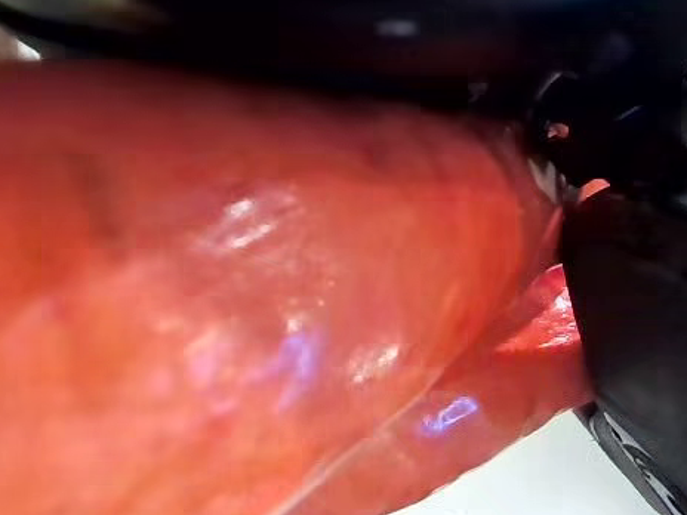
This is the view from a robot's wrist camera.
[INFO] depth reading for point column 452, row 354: 3 in
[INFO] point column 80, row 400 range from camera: 2 in
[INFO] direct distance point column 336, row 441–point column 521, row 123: 2 in
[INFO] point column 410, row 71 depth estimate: 2 in
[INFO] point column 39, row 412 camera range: 2 in
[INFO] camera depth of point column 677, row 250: 2 in
